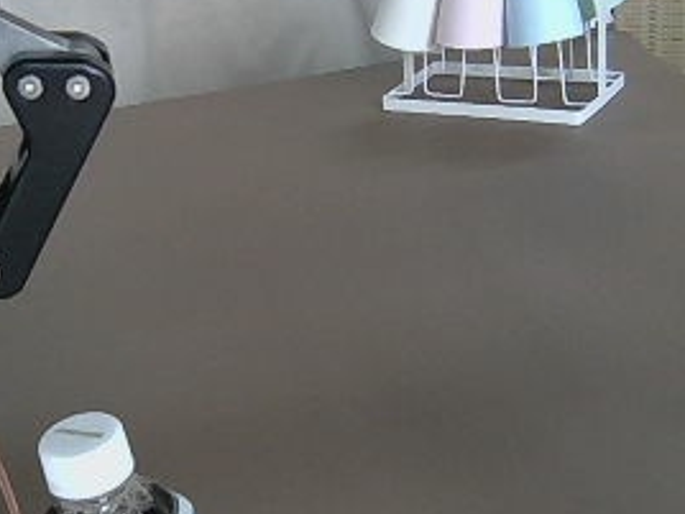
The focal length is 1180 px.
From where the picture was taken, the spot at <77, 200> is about 46.6 in away.
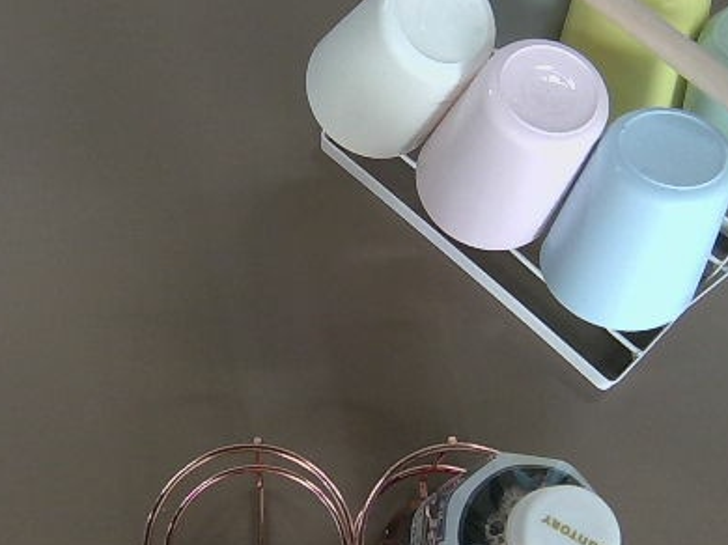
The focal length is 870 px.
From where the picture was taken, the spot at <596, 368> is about 19.8 in away.
